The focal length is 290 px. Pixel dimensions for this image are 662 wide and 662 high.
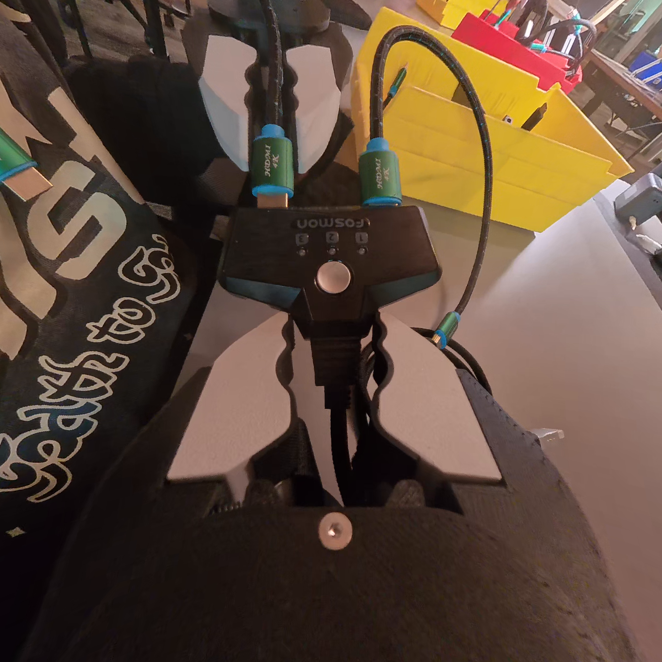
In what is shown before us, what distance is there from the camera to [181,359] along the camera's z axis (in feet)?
0.613

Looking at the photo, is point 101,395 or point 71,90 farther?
point 71,90

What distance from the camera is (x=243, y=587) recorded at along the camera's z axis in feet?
0.141

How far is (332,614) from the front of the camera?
0.041 metres

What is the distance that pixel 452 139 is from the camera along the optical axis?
28.0cm

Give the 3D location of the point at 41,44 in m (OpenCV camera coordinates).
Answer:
(-0.170, -0.169, 0.173)

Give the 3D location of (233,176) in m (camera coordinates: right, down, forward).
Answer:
(-0.098, -0.156, 0.291)

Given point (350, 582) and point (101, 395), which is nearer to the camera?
point (350, 582)

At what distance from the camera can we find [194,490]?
60mm

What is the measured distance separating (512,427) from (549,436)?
0.698ft

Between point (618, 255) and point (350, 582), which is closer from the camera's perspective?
point (350, 582)

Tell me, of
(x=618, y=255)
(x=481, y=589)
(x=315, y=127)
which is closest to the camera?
(x=481, y=589)

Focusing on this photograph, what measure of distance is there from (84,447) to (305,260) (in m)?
0.157

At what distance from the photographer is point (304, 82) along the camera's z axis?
0.498 feet

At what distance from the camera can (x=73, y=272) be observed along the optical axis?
172 millimetres

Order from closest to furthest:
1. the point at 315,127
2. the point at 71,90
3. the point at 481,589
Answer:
the point at 481,589 → the point at 315,127 → the point at 71,90

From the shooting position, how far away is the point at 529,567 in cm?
4.5

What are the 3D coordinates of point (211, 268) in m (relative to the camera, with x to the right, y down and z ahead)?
(-0.094, -0.049, 0.226)

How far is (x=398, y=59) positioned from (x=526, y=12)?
621 millimetres

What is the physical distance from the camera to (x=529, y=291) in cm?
32.7

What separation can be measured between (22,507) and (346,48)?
30.8 centimetres

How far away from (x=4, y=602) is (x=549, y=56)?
1176mm

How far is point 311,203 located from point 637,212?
61.9cm
